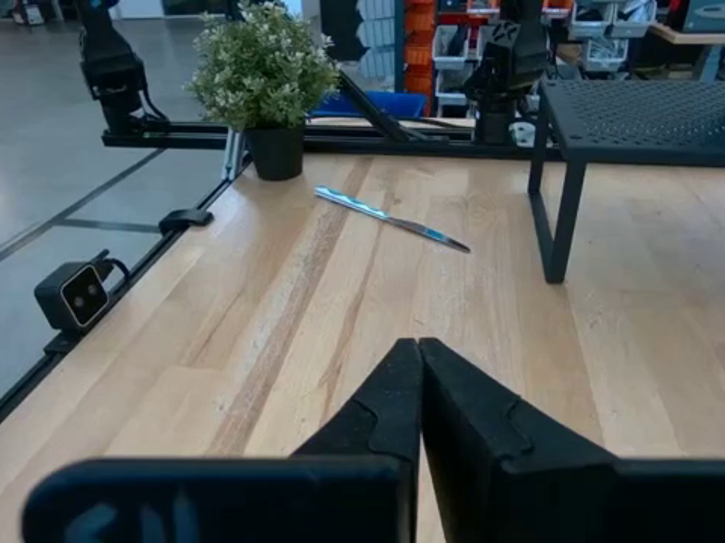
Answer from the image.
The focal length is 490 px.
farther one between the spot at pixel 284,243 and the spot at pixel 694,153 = the spot at pixel 284,243
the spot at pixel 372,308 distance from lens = 17.4 in
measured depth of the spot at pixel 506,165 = 27.4 in
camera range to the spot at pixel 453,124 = 33.4 in
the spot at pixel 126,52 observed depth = 29.7 in
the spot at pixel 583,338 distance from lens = 15.7 in
